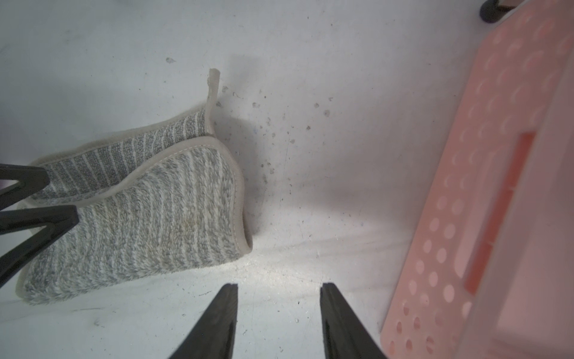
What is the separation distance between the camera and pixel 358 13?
0.16 m

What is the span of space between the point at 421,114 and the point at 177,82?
205 millimetres

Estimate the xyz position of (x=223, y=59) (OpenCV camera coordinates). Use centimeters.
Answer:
(-5.0, -9.6, 17.2)

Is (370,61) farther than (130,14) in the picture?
No

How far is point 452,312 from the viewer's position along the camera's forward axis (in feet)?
0.34

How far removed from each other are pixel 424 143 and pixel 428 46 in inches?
2.71

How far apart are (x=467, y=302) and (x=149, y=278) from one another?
0.23 metres

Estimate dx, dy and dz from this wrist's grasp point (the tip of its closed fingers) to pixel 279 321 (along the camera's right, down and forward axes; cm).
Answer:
(-0.3, 6.7, 8.4)

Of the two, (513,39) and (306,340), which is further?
(306,340)

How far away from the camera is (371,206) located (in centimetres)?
16.5

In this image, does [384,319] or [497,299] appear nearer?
[497,299]

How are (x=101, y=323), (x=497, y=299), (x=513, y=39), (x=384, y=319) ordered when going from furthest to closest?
(x=101, y=323)
(x=384, y=319)
(x=513, y=39)
(x=497, y=299)

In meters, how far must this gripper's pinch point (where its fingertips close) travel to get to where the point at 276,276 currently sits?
0.09

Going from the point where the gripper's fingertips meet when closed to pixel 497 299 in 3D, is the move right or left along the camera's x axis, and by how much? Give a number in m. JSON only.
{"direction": "right", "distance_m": 0.091}

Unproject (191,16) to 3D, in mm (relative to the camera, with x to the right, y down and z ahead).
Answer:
(-78, -132, 175)

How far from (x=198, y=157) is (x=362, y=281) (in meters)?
0.17

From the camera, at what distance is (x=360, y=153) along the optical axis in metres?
0.16

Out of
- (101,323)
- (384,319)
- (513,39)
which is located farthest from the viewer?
(101,323)

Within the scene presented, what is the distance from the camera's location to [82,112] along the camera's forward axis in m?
0.19

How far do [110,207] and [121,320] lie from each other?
0.11 meters

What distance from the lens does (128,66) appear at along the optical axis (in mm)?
183

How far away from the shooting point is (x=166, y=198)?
0.17m

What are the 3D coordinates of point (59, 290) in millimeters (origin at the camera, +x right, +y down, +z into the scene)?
(-215, 101, 194)

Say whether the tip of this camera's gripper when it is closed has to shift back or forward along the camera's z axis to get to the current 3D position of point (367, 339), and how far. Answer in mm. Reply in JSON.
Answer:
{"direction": "back", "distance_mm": 32}

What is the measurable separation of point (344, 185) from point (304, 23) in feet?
0.42

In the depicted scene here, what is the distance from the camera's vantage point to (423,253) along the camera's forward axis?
0.471 ft

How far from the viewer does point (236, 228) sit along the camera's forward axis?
163mm
